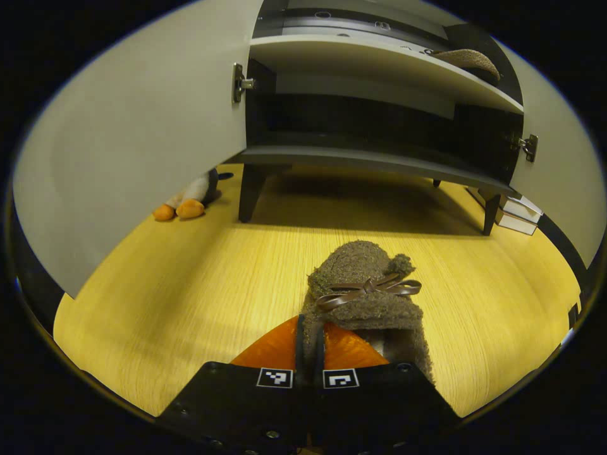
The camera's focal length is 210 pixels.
Measured point to point, the wooden floor located at (x=165, y=303) and the spot at pixel (x=401, y=324) are 27 centimeters apart.
Seen from the camera, the stuffed penguin located at (x=191, y=200) lies at a depth of 38 centimeters.
Along the camera's viewing axis, the wooden floor located at (x=165, y=303) is 21 centimeters out.
